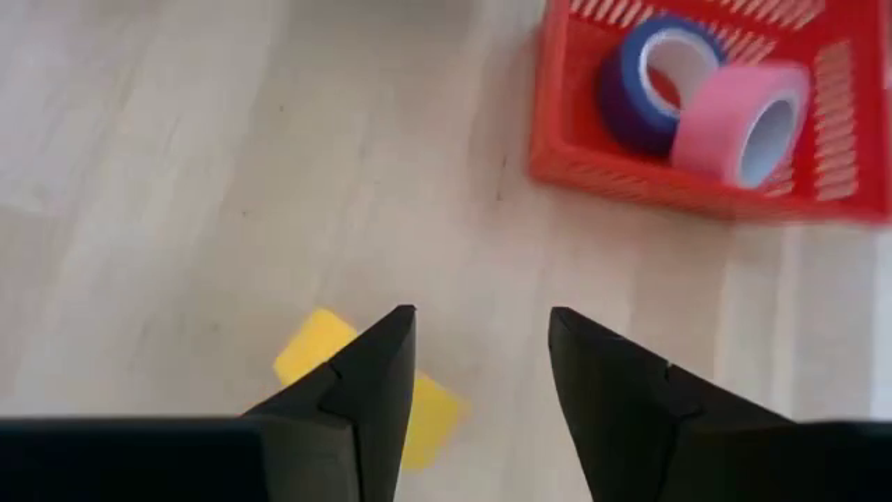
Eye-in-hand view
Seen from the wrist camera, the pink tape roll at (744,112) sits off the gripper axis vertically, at 44 mm up.
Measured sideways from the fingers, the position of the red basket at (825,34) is 169 mm to the right.
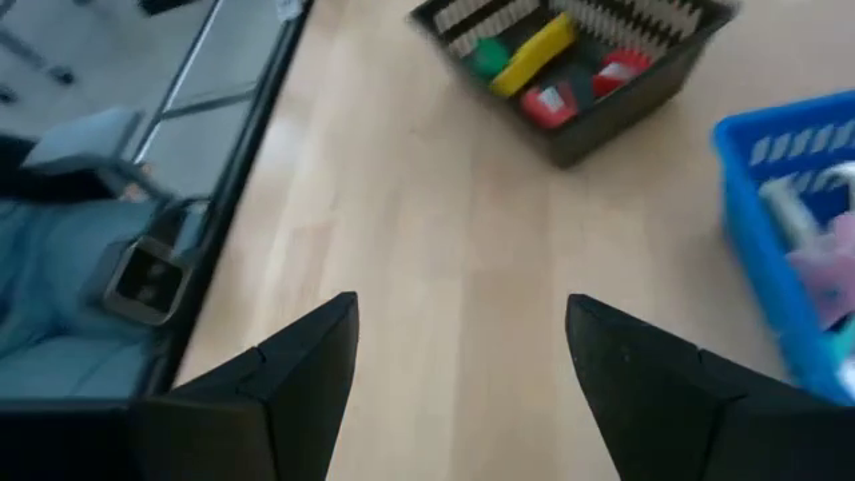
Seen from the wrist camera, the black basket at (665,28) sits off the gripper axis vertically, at 81 mm up.
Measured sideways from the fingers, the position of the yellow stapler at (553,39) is 73 mm to the right.
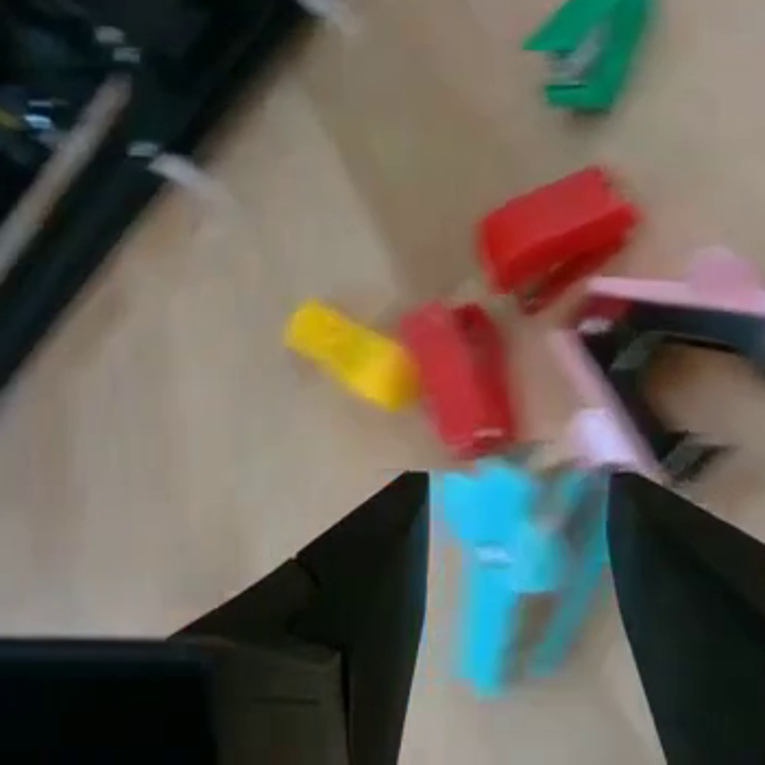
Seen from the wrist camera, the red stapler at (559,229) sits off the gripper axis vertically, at 31 mm up.
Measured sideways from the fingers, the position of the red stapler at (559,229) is 15 mm to the right.
